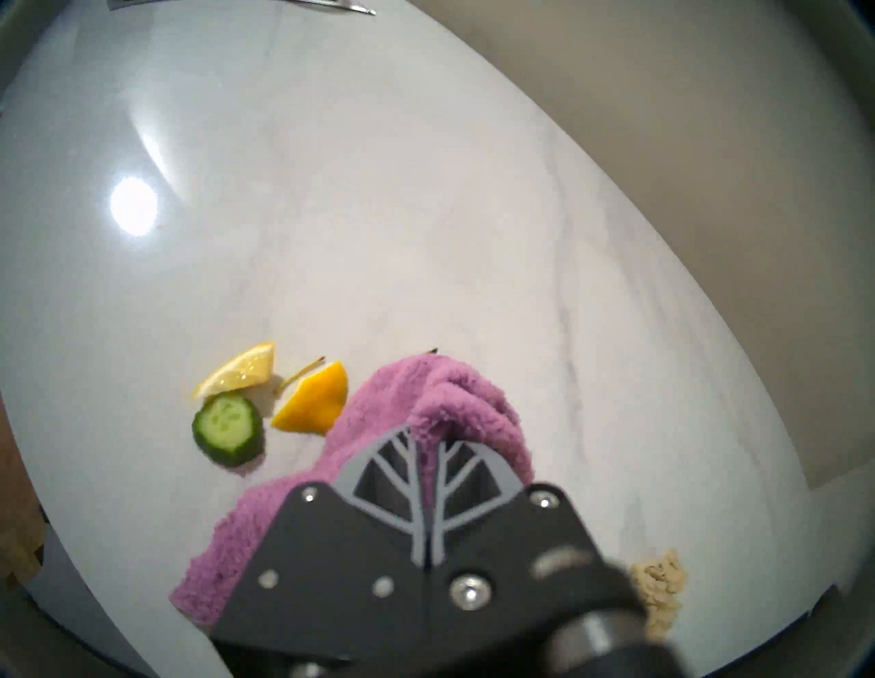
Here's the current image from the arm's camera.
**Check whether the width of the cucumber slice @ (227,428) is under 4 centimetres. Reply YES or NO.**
YES

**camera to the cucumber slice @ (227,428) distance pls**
0.121 metres from the camera.

